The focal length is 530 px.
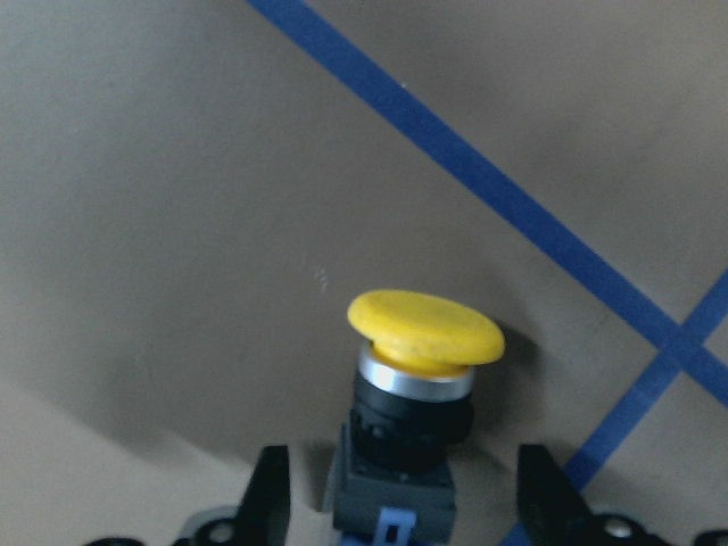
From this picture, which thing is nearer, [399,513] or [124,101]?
[399,513]

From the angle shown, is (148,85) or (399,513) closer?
(399,513)

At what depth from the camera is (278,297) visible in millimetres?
155

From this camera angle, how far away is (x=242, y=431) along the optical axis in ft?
0.52

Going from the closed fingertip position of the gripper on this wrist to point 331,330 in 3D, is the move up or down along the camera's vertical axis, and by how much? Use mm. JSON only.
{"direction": "up", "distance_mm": 41}

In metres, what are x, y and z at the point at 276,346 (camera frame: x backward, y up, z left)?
(-0.156, -0.022, 0.027)

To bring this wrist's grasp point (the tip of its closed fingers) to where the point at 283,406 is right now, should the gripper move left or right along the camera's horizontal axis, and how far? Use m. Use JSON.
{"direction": "left", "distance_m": 0.037}

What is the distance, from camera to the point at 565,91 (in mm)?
154

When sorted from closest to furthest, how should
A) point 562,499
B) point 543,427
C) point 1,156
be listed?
point 562,499
point 1,156
point 543,427

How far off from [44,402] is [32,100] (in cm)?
8.6

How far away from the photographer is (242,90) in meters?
0.15

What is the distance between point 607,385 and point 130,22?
17.6cm

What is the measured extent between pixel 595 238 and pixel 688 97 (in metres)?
0.05

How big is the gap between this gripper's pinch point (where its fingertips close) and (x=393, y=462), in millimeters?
34

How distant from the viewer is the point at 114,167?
14.7 centimetres

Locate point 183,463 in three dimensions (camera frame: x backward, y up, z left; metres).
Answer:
(-0.158, -0.058, 0.056)

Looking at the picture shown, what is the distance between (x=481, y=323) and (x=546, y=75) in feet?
0.25

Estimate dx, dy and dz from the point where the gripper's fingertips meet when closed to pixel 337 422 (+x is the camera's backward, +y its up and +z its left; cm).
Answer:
(0.0, 1.3, 2.1)

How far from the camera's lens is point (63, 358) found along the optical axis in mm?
152

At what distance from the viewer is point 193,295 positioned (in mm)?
153

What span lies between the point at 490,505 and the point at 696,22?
15.9 centimetres

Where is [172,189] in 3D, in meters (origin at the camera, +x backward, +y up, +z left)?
(-0.149, 0.024, 0.056)

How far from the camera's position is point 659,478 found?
17.0 cm

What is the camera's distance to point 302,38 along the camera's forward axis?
147 millimetres

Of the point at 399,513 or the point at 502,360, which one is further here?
the point at 502,360

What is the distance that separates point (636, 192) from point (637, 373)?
5.6cm

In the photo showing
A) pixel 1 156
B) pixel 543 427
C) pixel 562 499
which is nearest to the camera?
pixel 562 499
